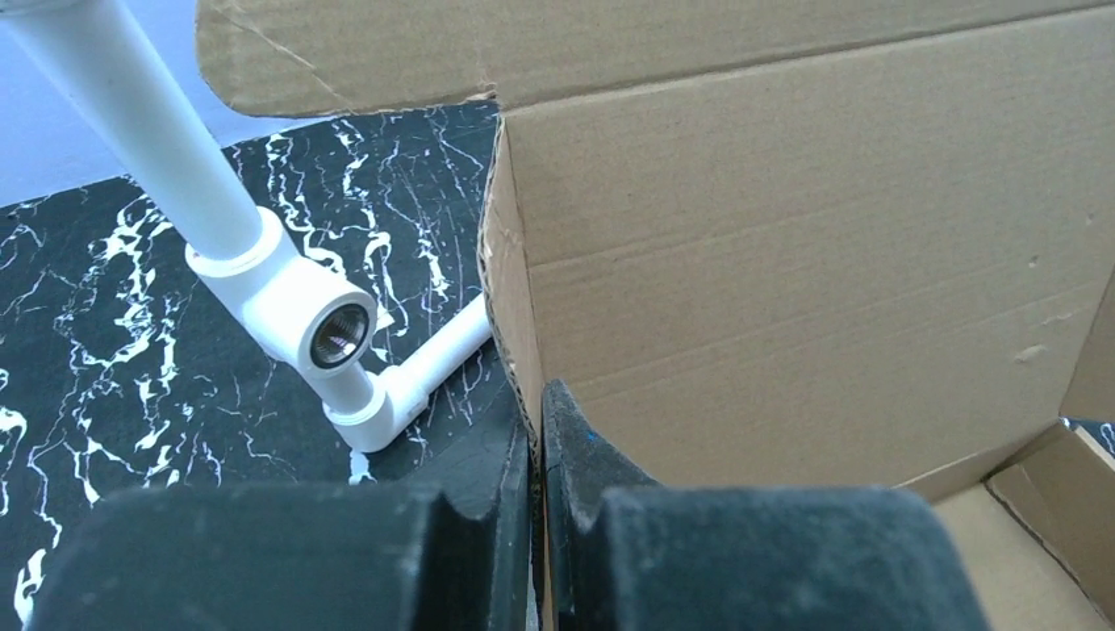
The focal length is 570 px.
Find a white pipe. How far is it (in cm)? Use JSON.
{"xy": [83, 40], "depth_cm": 13.2}
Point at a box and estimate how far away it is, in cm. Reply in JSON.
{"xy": [800, 229], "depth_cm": 17.1}
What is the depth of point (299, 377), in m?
0.372
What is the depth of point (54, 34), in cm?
12.5
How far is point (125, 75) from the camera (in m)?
0.142
